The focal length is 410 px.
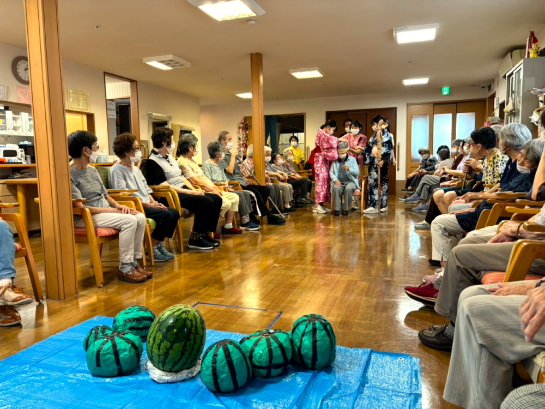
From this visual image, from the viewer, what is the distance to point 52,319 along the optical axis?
226 cm

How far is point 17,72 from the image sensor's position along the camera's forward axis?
6113mm

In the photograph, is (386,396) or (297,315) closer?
(386,396)

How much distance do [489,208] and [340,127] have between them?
29.5ft

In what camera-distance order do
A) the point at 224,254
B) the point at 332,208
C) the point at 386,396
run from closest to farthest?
the point at 386,396
the point at 224,254
the point at 332,208

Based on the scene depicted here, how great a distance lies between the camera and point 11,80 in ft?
19.8

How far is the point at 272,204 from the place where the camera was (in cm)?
638

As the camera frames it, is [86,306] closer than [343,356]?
No

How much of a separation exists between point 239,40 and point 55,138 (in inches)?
156

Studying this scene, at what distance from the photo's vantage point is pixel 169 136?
13.5ft

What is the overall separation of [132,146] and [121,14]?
224 centimetres

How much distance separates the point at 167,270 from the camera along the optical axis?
330 centimetres

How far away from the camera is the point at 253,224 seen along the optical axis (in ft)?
17.5

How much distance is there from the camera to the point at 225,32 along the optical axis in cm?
548

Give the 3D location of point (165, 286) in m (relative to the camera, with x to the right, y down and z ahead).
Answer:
(-0.76, 0.58, 2.88)

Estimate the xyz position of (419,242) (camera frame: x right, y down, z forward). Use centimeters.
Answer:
(153, 40, 424)

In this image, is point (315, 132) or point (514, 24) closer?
point (514, 24)

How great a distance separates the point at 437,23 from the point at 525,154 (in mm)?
3440

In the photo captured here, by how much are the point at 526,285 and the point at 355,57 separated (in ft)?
20.7

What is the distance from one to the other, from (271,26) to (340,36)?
1091 millimetres

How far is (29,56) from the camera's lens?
249 cm

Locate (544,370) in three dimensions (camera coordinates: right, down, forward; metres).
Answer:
(0.69, 0.42, 1.03)

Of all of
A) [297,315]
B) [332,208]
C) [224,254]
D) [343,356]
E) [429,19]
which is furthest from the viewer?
[332,208]
